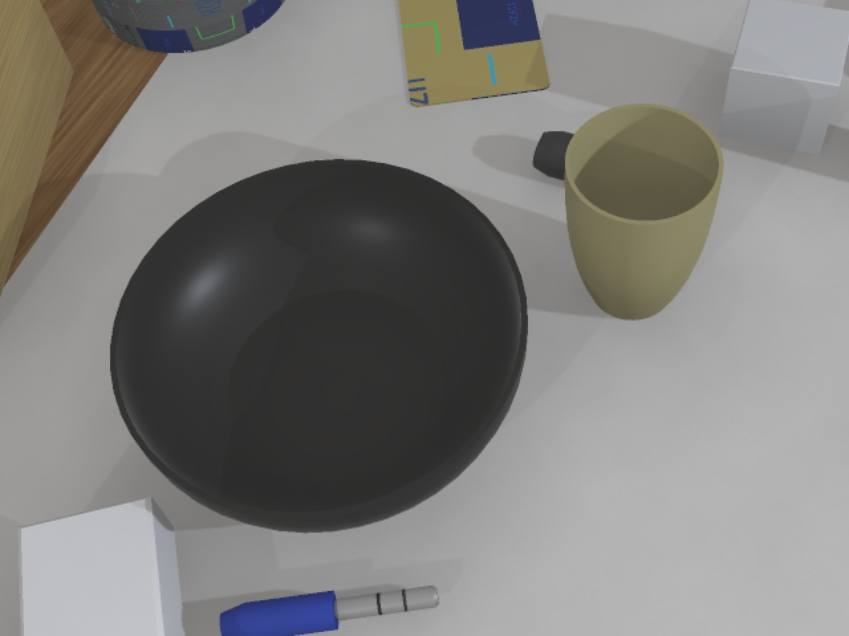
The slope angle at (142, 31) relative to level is 86 degrees.
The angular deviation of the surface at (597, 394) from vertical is 90 degrees.
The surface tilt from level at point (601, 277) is 83 degrees.
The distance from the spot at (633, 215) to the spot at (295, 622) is 7 inches.
